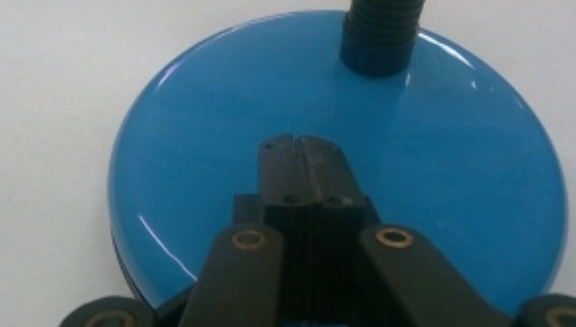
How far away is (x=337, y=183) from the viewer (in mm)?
88

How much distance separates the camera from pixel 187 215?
0.381 ft

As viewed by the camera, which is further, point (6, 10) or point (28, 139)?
point (6, 10)

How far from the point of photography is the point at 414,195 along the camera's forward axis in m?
0.12

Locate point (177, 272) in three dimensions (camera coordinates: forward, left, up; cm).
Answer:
(10.8, 2.8, -2.8)

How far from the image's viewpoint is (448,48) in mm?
162

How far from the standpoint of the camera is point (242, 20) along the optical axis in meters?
0.21

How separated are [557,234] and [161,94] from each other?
126 mm

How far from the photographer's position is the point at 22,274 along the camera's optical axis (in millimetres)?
128

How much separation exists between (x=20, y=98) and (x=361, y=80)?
0.14 metres

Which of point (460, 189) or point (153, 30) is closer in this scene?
point (460, 189)

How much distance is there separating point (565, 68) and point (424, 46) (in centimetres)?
8.2

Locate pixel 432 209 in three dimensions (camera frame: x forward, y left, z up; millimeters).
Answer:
(120, -40, -13)

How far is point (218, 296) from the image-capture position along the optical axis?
0.06m

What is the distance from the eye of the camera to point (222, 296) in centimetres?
6.0

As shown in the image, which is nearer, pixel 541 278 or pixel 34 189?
pixel 541 278

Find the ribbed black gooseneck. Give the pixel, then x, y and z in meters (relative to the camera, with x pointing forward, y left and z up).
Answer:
(384,8), at (0.136, -0.030, 0.048)

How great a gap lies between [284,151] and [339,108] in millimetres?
45
